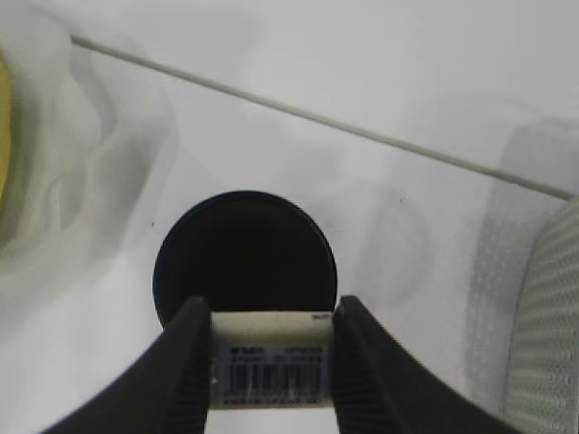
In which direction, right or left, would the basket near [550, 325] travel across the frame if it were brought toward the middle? left
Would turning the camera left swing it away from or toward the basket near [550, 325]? away from
